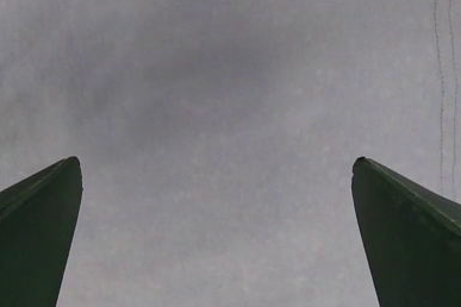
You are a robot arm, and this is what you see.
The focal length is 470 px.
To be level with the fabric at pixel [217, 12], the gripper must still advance 0.06m.
